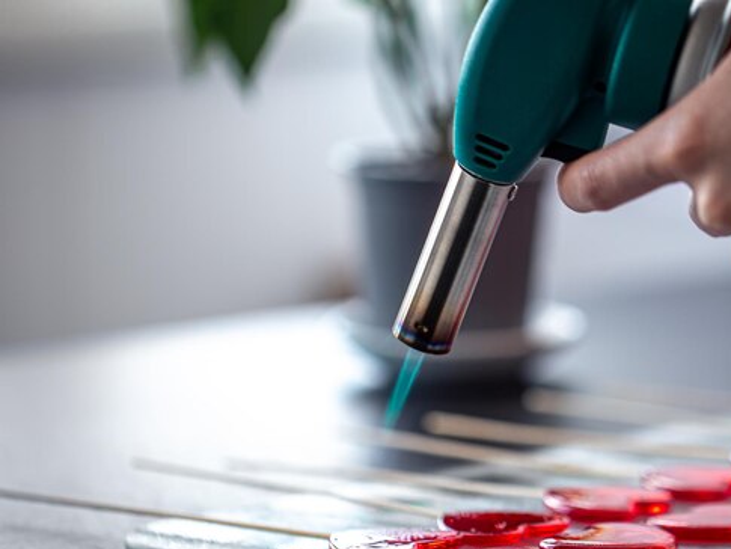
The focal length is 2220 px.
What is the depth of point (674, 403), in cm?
108.0
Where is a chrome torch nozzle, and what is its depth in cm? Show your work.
Position in the image: (451, 261)
Opposite edges: (416, 349), (483, 180)
Size in pixels = √((483 − 416)² + (349 − 180)²) = 182 px
Actual size ≈ 6.3 cm
Distance = focal length × actual size / size in pixels = 2220 × 6.3 / 182 = 76.8 cm
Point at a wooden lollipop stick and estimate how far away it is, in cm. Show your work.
Position in the image: (394, 477)
Opposite edges: (231, 462), (541, 492)
Size in pixels = √((541 − 231)² + (492 − 462)²) = 311 px
Actual size ≈ 12.4 cm
Distance = focal length × actual size / size in pixels = 2220 × 12.4 / 311 = 88.5 cm
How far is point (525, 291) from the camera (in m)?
1.115
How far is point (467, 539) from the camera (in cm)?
77.0
